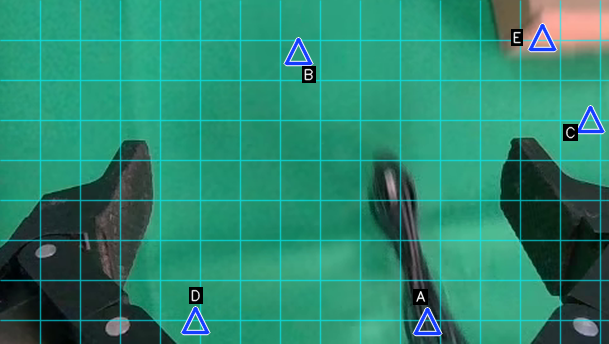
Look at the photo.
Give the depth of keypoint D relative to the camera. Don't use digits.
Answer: thirty-four centimetres
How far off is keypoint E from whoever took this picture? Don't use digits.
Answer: thirty-eight centimetres
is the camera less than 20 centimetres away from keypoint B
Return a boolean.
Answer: false
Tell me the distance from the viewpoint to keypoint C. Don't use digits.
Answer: thirty-nine centimetres
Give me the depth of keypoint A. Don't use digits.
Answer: thirty-six centimetres
